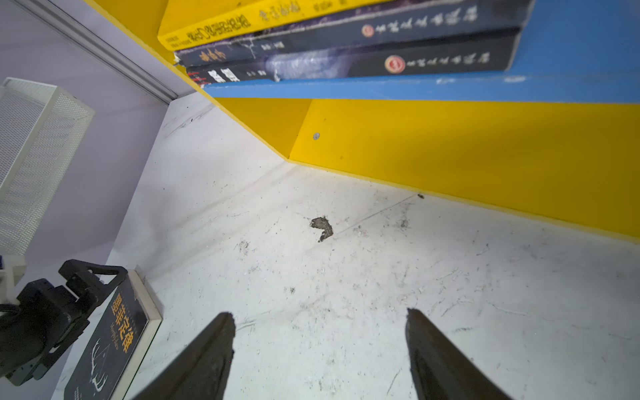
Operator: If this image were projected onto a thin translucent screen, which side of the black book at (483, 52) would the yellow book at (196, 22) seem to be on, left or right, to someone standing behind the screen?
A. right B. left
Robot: A.
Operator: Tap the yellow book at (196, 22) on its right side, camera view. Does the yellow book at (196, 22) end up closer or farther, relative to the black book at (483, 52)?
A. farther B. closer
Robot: A.
